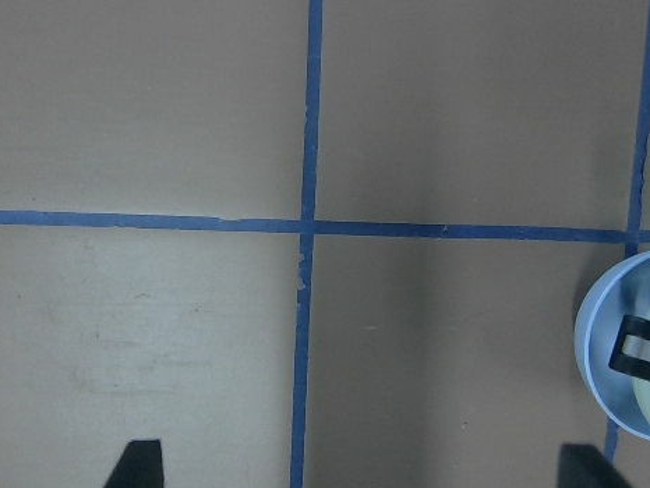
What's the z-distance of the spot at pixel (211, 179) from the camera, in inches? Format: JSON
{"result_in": 18.4}
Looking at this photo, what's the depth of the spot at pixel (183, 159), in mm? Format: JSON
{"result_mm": 463}
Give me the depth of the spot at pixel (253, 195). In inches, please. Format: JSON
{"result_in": 18.5}
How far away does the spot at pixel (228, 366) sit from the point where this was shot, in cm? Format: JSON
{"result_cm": 48.3}
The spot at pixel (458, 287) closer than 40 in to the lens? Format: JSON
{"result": true}
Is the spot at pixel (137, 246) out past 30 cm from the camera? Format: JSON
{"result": true}
